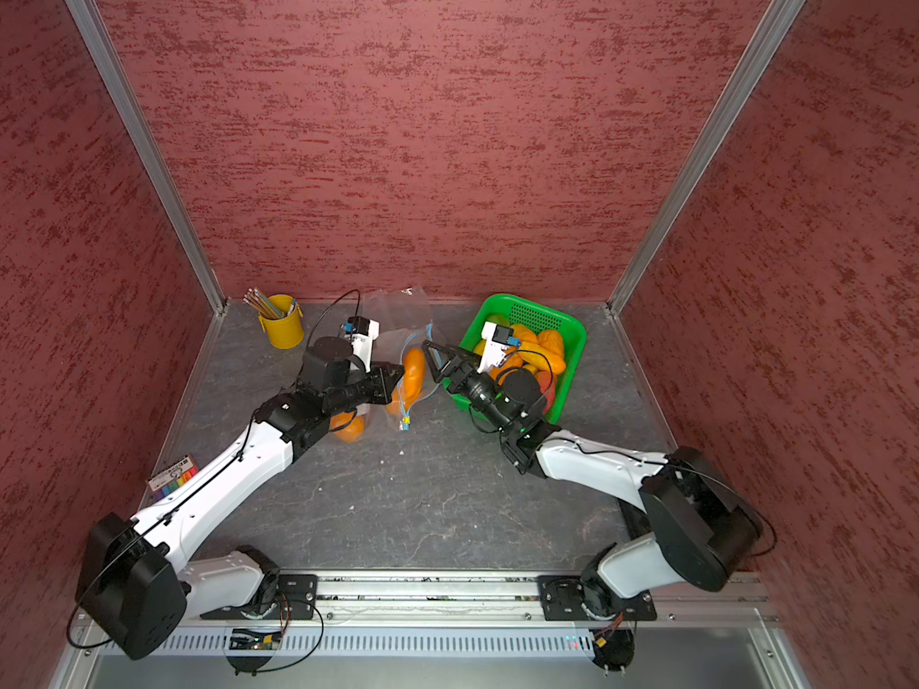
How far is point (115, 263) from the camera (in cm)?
82.3
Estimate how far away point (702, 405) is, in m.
0.923
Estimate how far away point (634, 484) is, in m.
0.488
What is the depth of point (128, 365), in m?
0.860
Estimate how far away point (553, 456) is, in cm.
60.6
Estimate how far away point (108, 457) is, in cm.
80.4
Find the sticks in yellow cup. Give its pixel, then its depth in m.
(253, 296), 0.998 m
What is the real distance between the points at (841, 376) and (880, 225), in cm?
22.2
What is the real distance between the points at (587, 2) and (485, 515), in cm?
95.6
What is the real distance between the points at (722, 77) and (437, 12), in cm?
57.3
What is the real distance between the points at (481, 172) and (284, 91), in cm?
44.3
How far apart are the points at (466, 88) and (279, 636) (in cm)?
106.7
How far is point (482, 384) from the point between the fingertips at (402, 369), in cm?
14.9
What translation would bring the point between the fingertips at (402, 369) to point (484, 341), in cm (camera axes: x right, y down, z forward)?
14.3, -5.1, -4.3
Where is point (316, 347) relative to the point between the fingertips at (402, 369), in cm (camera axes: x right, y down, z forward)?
-12.2, -4.3, -18.3
